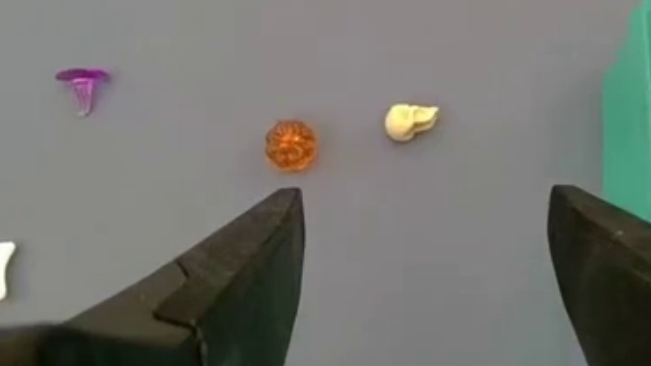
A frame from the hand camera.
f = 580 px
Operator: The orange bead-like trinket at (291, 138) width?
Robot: about 0.9 in
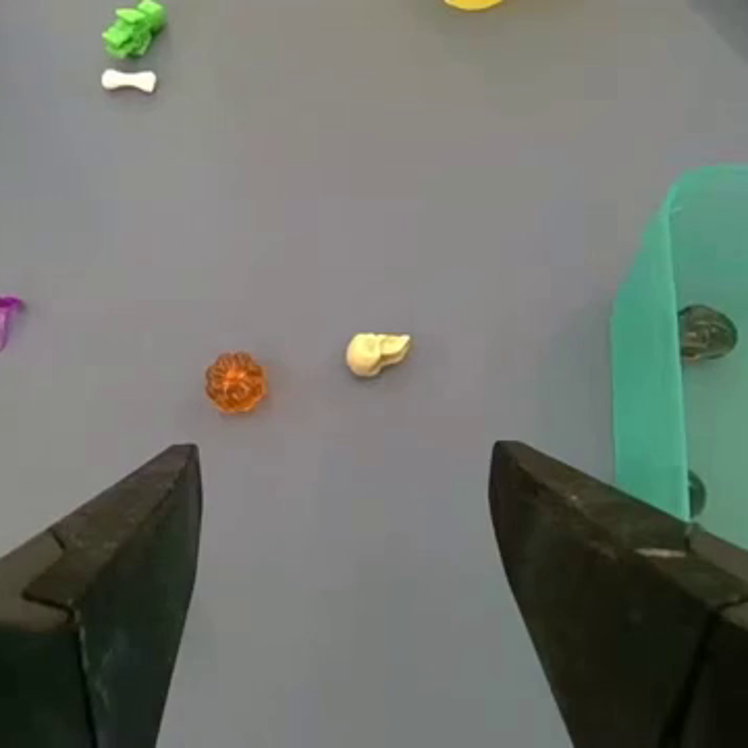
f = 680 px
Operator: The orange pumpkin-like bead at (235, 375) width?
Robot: about 0.9 in
